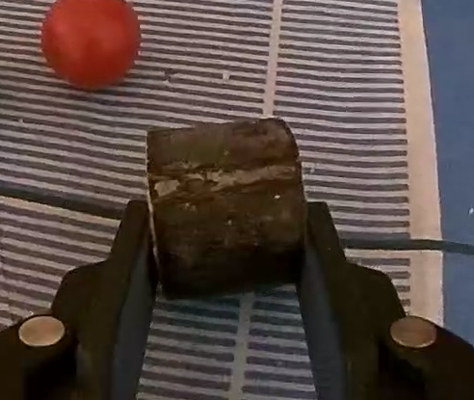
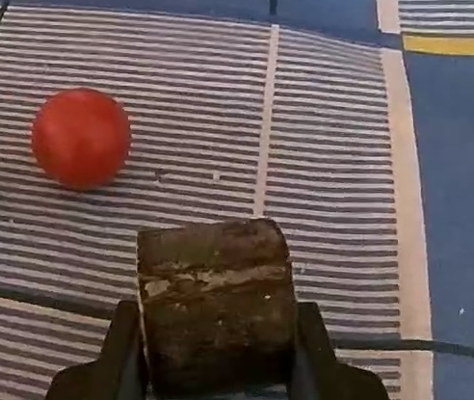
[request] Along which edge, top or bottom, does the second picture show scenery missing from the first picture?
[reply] top
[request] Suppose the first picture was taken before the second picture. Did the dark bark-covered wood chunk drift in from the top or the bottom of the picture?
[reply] the top
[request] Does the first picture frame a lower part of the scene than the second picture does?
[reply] yes
